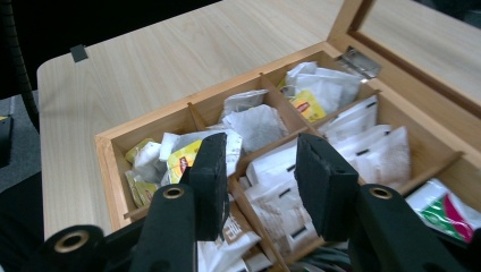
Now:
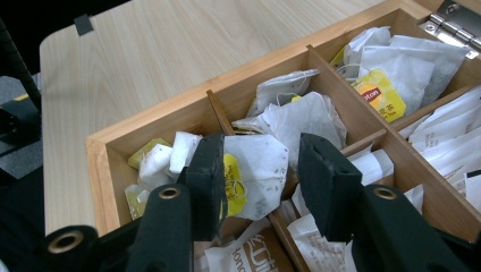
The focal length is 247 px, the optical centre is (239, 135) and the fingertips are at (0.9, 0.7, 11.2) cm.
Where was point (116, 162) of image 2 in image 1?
[117, 154]
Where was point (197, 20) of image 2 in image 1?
[179, 53]
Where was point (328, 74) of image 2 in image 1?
[274, 93]
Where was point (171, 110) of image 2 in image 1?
[161, 116]
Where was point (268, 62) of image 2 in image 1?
[232, 84]
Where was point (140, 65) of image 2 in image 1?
[129, 87]
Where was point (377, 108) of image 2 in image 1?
[307, 116]
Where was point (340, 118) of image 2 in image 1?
[284, 123]
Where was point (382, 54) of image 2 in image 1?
[309, 80]
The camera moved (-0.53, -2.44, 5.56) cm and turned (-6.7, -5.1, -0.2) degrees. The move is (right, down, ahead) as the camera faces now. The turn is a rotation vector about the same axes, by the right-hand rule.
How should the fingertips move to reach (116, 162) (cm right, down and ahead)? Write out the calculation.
Same point in image 1: (117, 154)
Lens distortion: small
Without the rotation = (117, 154) rotated by (6.7, 5.1, 0.2) degrees = (143, 125)
Parallax in y = 125 − 162 = -37 px
Pixels from centre = 125 − 135 = -10 px
Depth = (focal length × move down − pixels from centre × move ahead) ÷ parallax = (247 × (-2.44) − (-10) × 5.56) ÷ (-37) = (-602.68 − (-55.6)) ÷ (-37) = -547.08 ÷ (-37) = 14.8 cm
Right of the camera = (x − centre x) × depth ÷ focal length = (116 − 239) × 14.8 ÷ 247 = -7.4 cm
Down from the camera = (y − centre y) × depth ÷ focal length = (162 − 135) × 14.8 ÷ 247 = 1.6 cm
Offset = (right, down, depth) − fingertips = (-7.4, 1.6, 14.8) − (0.9, 0.7, 11.2) = (-8.3, 0.9, 3.6) cm
Between the fingers? no
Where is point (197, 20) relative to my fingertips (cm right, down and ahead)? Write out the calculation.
Same point in image 1: (179, 53)
Lens distortion: small
Without the rotation = (179, 53) rotated by (6.7, 5.1, 0.2) degrees = (200, 21)
Parallax in x = 200 − 197 = 3 px, too small to triangulate
Estimated depth ≈ 31.0 cm
Right of the camera = (x − centre x) × depth ÷ focal length = (197 − 239) × 31.0 ÷ 247 = -5.3 cm
Down from the camera = (y − centre y) × depth ÷ focal length = (20 − 135) × 31.0 ÷ 247 = -14.4 cm
Offset = (right, down, depth) − fingertips = (-5.3, -14.4, 31.0) − (0.9, 0.7, 11.2) = (-6.2, -15.1, 19.8) cm
Between the fingers? no
